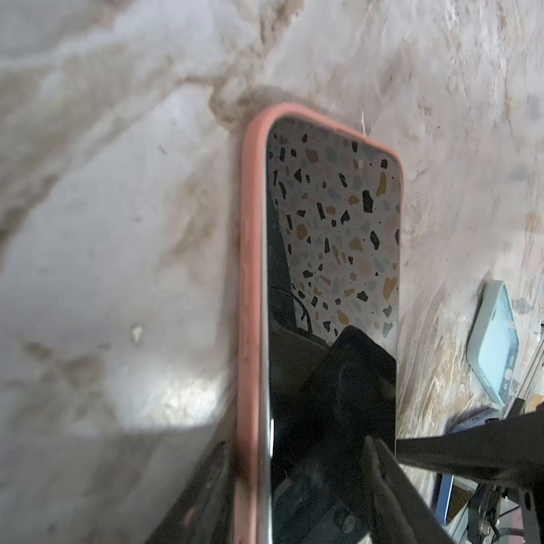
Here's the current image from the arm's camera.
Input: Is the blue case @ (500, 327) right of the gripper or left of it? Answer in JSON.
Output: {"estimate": "right"}
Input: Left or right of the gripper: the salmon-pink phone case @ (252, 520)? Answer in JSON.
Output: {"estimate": "left"}
